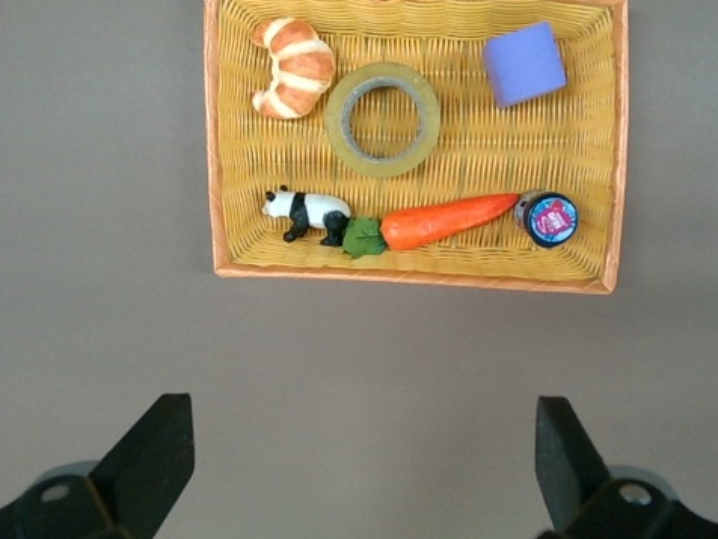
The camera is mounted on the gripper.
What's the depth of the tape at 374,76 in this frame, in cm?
56.9 cm
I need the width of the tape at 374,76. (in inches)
4.4 in
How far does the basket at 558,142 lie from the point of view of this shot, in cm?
59.7 cm
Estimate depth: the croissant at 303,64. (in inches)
21.8 in
